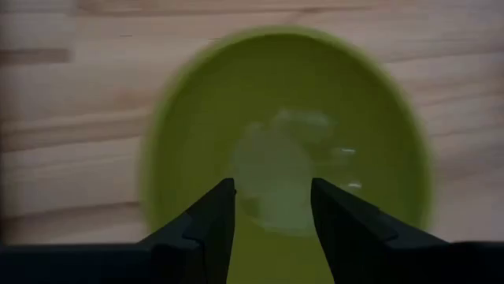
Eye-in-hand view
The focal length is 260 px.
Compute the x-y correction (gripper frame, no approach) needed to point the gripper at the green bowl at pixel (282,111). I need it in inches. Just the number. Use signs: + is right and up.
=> 0.5, 0.3
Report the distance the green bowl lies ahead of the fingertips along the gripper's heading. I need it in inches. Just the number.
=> 4.8
